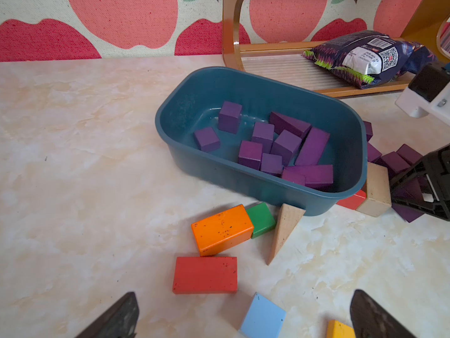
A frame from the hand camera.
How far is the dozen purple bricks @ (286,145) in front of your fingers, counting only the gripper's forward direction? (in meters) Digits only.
0.211
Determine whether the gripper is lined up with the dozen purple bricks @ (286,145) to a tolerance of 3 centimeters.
No
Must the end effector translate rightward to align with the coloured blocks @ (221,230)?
No
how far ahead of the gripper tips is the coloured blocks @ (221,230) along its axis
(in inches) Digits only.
4.2
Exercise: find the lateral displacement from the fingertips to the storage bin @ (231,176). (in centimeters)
left: 1.1
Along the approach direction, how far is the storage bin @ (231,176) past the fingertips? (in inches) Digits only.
5.9
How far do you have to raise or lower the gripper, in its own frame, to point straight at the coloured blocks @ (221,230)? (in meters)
down: 0.049
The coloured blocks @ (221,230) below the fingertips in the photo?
No
